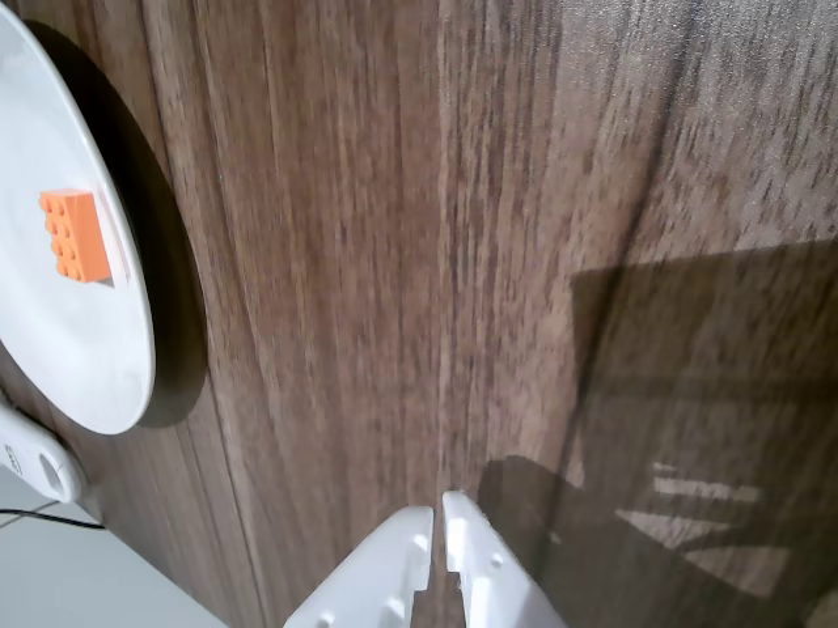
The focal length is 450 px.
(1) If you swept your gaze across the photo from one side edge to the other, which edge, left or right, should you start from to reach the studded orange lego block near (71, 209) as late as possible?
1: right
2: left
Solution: 1
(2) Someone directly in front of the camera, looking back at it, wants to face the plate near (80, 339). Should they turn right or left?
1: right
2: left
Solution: 1
